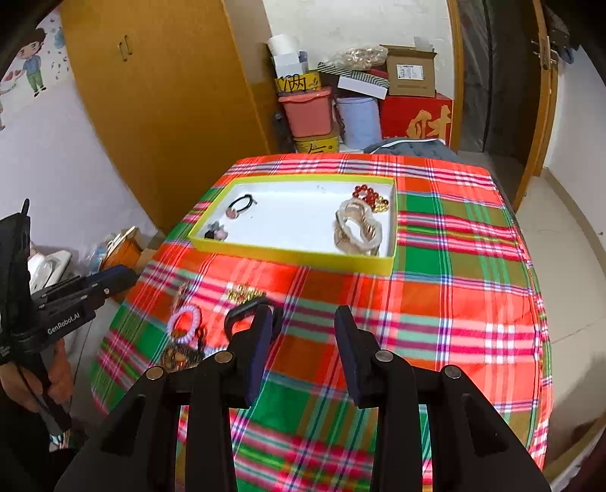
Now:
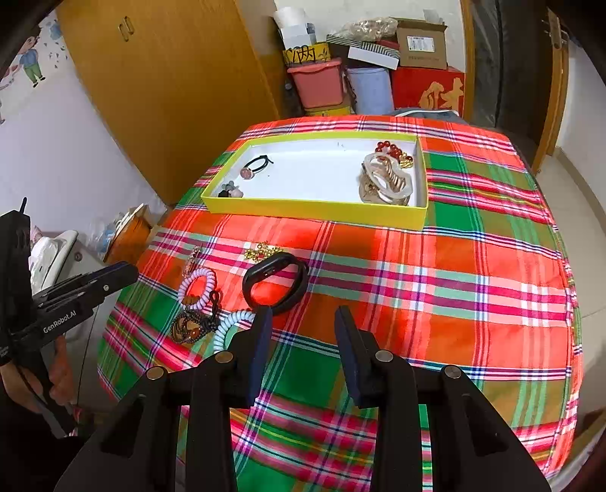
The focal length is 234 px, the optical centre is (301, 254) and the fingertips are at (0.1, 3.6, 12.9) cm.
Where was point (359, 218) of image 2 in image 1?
[331, 266]
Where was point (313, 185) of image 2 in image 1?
[292, 229]
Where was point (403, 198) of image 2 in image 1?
[373, 248]
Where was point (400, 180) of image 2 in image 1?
[372, 228]
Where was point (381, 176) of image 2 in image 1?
[356, 221]
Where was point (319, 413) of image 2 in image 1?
[289, 438]
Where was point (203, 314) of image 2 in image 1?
[190, 347]
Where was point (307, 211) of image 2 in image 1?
[284, 257]
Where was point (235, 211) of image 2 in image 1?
[220, 251]
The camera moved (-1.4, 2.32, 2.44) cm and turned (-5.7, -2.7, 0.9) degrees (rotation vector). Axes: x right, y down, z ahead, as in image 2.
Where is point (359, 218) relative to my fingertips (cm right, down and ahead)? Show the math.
Match in image 1: (331, 266)
Lens distortion: small
With the camera's turn undone = (331, 266) rotated by (5.7, 2.7, -0.9) degrees = (342, 242)
Parallax in y = 242 - 218 = 24 px
Pixels from centre = 242 - 254 = -12 px
Depth = (focal length × move down - pixels from centre × move ahead) / parallax = (234 × 2.32 - (-12) × 2.44) / 24 = (542.88 - (-29.28)) / 24 = 572.16 / 24 = 23.8 cm
Right of the camera = (x - centre x) × depth / focal length = (359 - 301) × 23.8 / 234 = 5.9 cm
Down from the camera = (y - centre y) × depth / focal length = (218 - 254) × 23.8 / 234 = -3.7 cm
From the fingertips = (right, down, depth) - fingertips = (5.9, -3.7, 23.8) - (0.1, 3.6, 12.9) = (5.8, -7.3, 10.9) cm
Between the fingers? no
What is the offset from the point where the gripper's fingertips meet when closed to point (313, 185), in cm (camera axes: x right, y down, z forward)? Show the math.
Match in image 1: (292, 229)
Lens distortion: too large to triangulate
Depth by eye ≈ 29.4 cm
Right of the camera ≈ 1.5 cm
Down from the camera ≈ -8.9 cm
From the fingertips = (right, down, depth) - fingertips = (1.5, -8.9, 29.4) - (0.1, 3.6, 12.9) = (1.4, -12.5, 16.5) cm
Between the fingers? no
